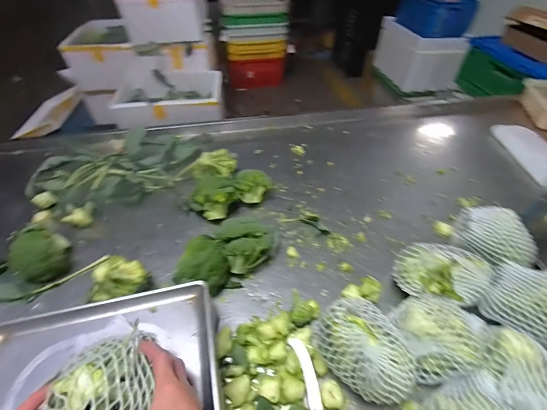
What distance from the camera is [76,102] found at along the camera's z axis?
198.0 centimetres

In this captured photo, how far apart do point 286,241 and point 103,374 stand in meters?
0.45

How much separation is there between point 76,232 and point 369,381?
2.341ft

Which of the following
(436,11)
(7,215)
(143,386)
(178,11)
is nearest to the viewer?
(143,386)

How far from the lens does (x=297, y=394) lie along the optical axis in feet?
1.54

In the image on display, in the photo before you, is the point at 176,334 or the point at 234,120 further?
the point at 234,120

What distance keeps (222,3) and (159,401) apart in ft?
8.05

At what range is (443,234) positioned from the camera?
71.0 cm

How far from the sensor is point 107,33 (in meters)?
1.90

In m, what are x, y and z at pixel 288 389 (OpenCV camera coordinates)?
(0.024, 0.298, 0.468)

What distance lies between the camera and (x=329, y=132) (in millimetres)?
1007

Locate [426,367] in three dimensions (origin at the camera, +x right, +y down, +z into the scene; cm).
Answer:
(25.1, 26.6, 47.4)

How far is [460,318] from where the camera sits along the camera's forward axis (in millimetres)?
486

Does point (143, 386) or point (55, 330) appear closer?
point (143, 386)

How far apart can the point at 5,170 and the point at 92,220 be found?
0.51 metres

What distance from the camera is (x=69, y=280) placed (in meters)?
0.63

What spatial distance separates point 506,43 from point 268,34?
1.59 meters

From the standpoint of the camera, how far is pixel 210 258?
1.852 ft

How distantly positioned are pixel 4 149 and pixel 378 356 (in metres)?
1.21

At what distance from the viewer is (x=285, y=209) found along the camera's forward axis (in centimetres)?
78.4

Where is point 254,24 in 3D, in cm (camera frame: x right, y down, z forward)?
(-15.0, -139.7, 223.6)

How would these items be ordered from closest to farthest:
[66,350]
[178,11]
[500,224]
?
[66,350] → [500,224] → [178,11]

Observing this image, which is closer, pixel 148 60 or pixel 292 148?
pixel 292 148
